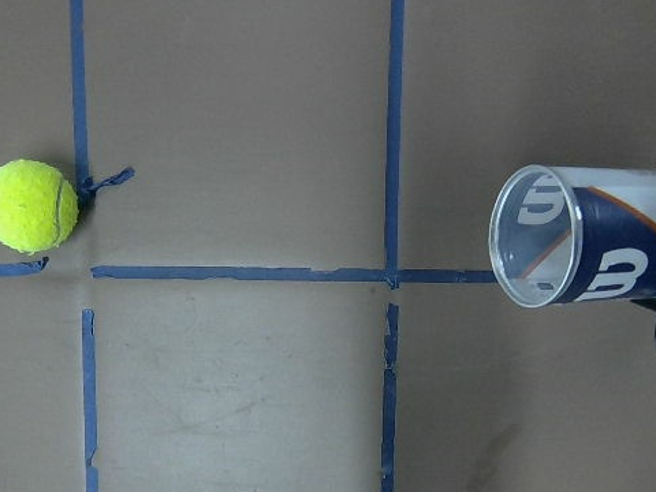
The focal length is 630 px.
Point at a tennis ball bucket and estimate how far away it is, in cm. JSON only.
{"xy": [578, 233], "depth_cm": 31.0}
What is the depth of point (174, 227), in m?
0.492
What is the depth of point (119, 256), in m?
0.496
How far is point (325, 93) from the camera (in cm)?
47.5
